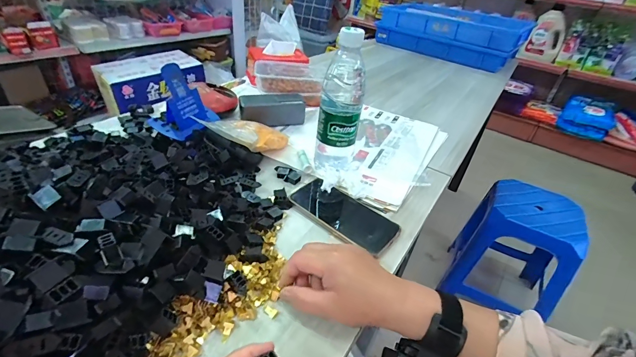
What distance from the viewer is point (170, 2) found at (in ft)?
6.589

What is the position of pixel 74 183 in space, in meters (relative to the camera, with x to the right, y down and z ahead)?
(-0.251, 0.005, 0.330)

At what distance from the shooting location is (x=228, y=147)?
0.516m

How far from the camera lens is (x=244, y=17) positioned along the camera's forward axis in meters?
2.117

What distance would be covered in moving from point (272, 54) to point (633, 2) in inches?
76.11

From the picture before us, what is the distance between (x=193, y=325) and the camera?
30.9cm

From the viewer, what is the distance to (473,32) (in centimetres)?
121.5

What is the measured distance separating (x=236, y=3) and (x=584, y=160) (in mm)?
2494

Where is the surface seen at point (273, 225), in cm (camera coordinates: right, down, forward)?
(-6.0, 6.4, 43.6)

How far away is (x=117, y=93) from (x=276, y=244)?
1.360m

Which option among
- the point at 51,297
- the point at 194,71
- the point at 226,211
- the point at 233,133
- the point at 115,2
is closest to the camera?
the point at 51,297

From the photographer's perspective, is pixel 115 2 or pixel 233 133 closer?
pixel 233 133

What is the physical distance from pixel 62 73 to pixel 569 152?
122.20 inches

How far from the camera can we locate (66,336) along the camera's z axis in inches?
9.37

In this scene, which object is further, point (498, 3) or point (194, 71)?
point (498, 3)

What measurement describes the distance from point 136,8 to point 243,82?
1455 millimetres

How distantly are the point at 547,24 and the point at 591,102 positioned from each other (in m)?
0.605

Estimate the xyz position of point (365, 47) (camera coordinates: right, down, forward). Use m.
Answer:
(0.201, -0.559, 1.361)

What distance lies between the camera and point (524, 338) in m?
0.293

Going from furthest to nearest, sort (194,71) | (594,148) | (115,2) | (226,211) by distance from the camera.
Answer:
(594,148) > (115,2) > (194,71) > (226,211)

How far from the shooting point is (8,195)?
0.296 metres

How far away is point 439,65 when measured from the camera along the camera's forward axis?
1232 mm

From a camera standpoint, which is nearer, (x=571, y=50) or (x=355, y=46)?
(x=355, y=46)
